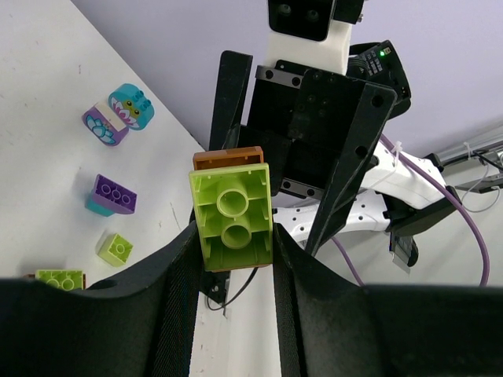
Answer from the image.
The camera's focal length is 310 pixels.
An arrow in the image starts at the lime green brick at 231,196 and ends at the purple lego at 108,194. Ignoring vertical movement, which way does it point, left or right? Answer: left
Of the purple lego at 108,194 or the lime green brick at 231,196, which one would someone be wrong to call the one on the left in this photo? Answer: the lime green brick
